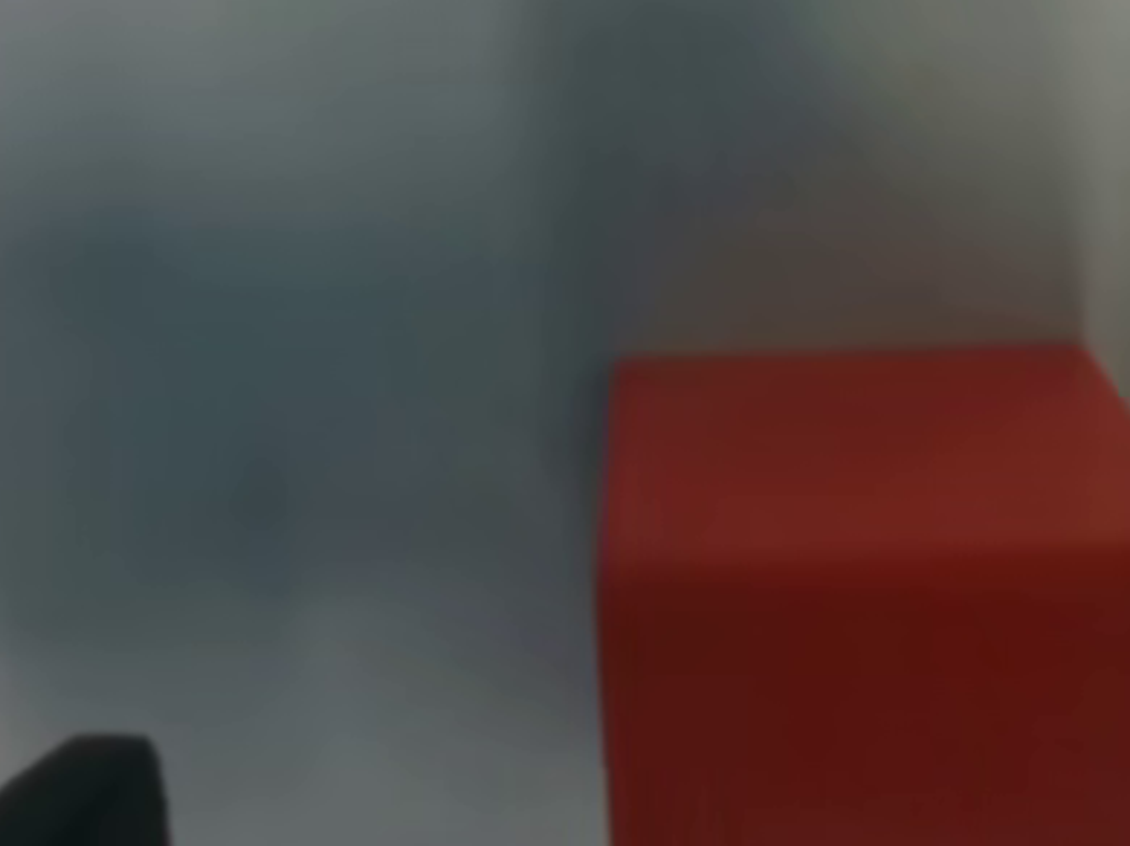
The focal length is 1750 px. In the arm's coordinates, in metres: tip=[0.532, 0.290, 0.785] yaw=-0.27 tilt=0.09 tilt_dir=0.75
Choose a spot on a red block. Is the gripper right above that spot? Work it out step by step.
Red block: at (911, 673)
Going straight down, the gripper lands at: (811, 789)
Error right in the picture ~ 0.007 m
Error up in the picture ~ 0.010 m
Picture right, in the arm's axes = (cos(yaw), sin(yaw)) = (cos(-0.27), sin(-0.27)) = (0.964, -0.267)
Picture up, in the arm's axes = (-sin(yaw), cos(yaw)) = (0.267, 0.964)
Move = error right * picture right + error up * picture up = 0.007 * (0.964, -0.267) + 0.010 * (0.267, 0.964) = (0.009, 0.008) m
Goal = tip + move = (0.532, 0.290) + (0.009, 0.008) = (0.541, 0.298) m
Length of the move = sqrt(0.009**2 + 0.008**2) = 0.012 m
Lined up (within 0.02 m)? 0.012 < 0.02, so yes
